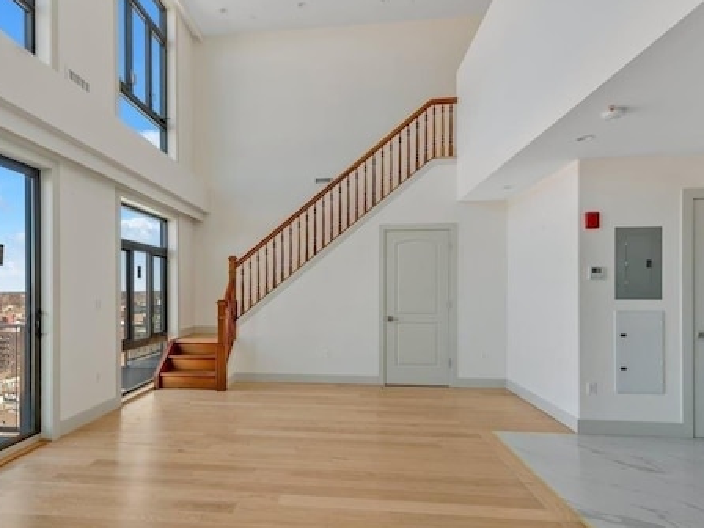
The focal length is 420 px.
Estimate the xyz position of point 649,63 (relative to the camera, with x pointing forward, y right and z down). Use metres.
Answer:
(2.63, 1.62, -1.09)

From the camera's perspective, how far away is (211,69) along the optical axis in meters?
8.11

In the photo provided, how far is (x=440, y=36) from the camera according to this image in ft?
26.9

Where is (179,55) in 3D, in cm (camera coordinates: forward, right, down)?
(733, -304, -362)

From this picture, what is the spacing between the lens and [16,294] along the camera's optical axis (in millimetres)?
3626

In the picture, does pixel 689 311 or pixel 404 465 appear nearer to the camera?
pixel 404 465

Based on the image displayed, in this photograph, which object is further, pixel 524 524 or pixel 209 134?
pixel 209 134

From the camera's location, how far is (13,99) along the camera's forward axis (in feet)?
10.3

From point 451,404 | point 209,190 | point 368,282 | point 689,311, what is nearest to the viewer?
point 689,311

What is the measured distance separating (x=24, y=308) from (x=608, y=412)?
585cm

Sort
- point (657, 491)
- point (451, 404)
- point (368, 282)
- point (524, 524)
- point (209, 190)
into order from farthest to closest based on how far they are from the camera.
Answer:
1. point (209, 190)
2. point (368, 282)
3. point (451, 404)
4. point (657, 491)
5. point (524, 524)

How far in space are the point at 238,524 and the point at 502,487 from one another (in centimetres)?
193

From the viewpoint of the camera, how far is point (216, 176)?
8.05 m

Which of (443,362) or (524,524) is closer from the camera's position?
(524,524)

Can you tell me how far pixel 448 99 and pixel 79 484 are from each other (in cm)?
657

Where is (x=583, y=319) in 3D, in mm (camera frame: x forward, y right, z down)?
(4550, 2298, 584)

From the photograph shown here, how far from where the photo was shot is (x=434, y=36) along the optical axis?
8208mm

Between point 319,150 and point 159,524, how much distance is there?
6.86 m

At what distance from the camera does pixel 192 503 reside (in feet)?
8.77

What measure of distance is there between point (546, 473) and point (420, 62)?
7152 millimetres

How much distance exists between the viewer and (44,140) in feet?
11.8

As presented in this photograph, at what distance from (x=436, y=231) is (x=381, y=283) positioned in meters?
1.12

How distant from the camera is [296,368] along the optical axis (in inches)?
254
